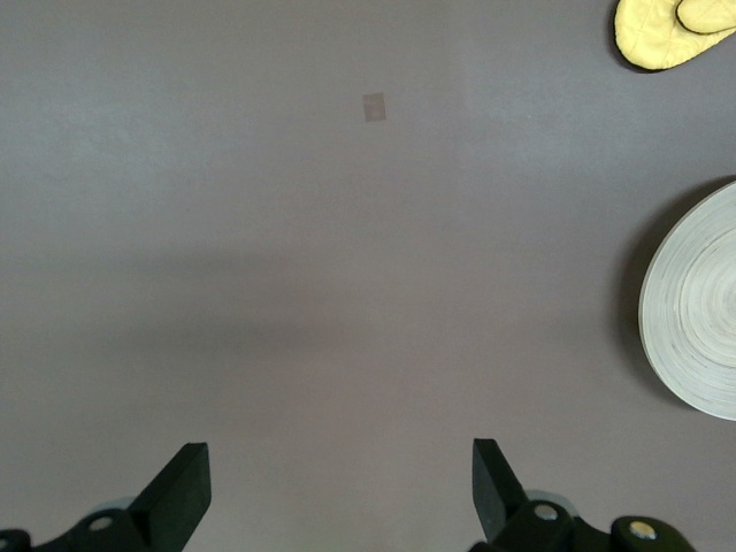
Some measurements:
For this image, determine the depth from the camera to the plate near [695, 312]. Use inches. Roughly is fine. 21in
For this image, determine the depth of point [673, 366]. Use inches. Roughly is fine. 21in
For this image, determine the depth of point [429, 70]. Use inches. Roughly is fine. 19in
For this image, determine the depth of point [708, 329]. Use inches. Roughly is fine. 21in
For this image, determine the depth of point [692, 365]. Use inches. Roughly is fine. 21in
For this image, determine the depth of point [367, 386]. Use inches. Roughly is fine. 23in
